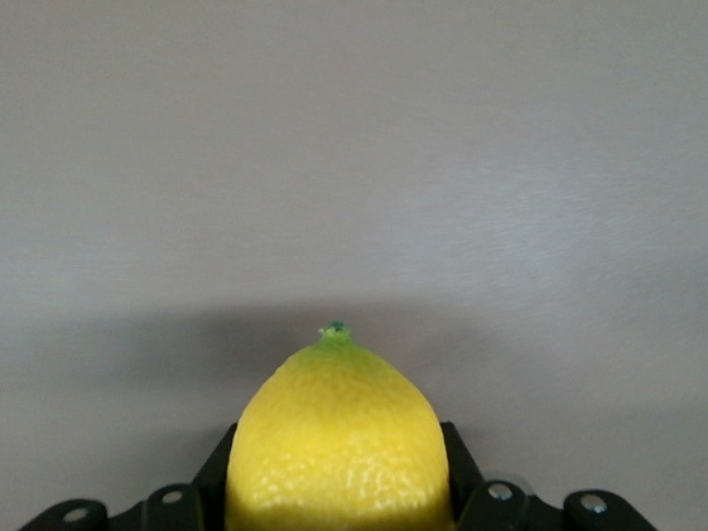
### I want to know how far the lemon is from the camera. No need to be exact.
Around 11 cm.

### What's the distance to pixel (337, 469) from the camera position? No need to be exact.
Around 11 cm.

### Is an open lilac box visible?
No.

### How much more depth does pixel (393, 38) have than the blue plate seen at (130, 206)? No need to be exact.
Blue plate not found.

